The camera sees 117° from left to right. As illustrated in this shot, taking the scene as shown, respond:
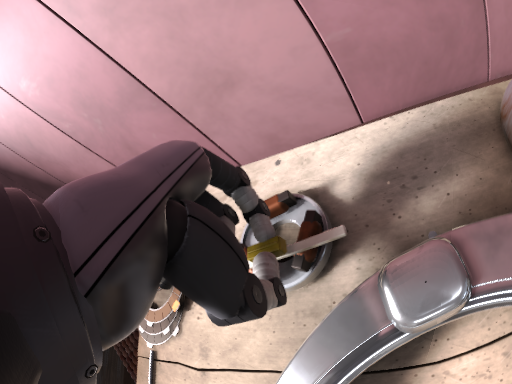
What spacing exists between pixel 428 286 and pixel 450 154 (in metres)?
0.111

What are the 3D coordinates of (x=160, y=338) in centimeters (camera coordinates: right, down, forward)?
(-10.3, 15.8, 22.5)

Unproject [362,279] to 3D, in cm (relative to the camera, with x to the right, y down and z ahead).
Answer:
(7.0, 5.8, 14.9)

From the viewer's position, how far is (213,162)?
0.135m

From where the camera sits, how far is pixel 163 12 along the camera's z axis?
192 millimetres

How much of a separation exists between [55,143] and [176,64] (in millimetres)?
312

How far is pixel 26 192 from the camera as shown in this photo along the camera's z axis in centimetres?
53.9

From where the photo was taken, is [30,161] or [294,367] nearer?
[294,367]

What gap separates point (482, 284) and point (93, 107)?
43.5 cm

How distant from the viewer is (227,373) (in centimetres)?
16.8

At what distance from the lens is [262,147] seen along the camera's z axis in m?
0.364

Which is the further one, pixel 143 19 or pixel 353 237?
pixel 143 19

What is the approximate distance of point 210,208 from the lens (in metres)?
0.149

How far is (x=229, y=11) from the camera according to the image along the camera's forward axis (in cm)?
19.5

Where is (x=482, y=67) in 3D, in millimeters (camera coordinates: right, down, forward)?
(282, -155, 193)

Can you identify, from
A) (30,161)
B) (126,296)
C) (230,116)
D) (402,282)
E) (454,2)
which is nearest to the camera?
(126,296)

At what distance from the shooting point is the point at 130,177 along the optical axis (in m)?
0.067

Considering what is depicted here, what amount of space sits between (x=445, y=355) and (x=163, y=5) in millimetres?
352

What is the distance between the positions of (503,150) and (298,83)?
21.9cm

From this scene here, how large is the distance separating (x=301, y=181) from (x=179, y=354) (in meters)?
0.206

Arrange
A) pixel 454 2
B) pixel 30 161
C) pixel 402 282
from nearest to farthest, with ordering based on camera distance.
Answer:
pixel 402 282
pixel 454 2
pixel 30 161

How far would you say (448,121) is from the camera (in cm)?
15.4

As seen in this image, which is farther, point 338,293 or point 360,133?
point 360,133
